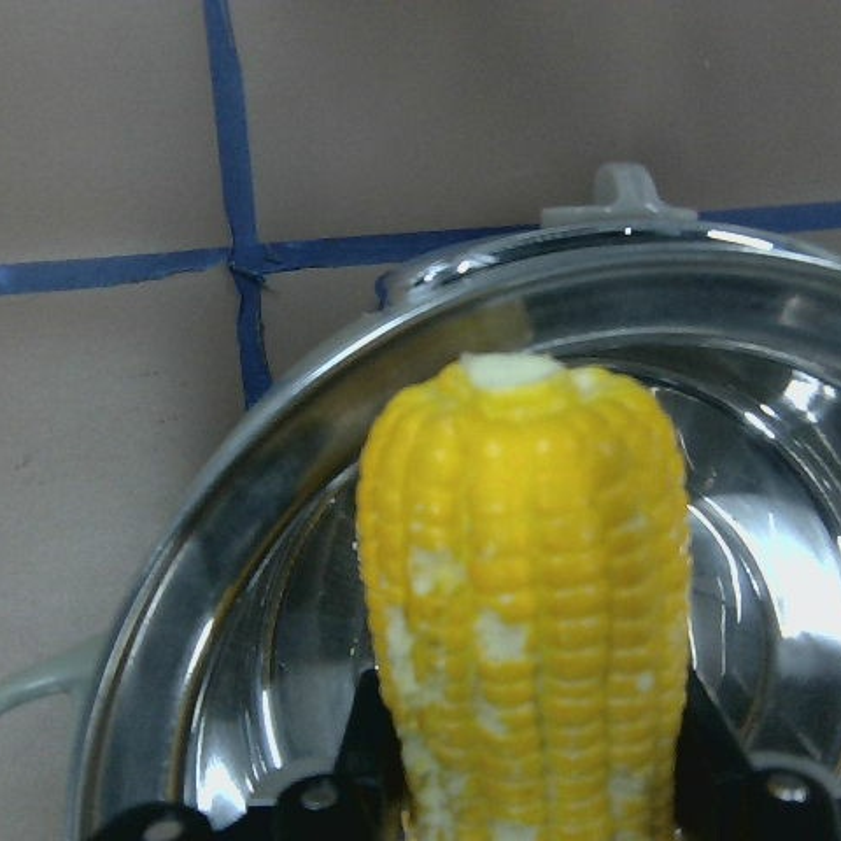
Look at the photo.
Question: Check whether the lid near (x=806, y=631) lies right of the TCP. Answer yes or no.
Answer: Yes

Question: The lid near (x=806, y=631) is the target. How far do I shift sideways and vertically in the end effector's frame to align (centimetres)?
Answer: right: 9.7, down: 2.1

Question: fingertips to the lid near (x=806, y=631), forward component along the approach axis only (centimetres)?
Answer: 10.0

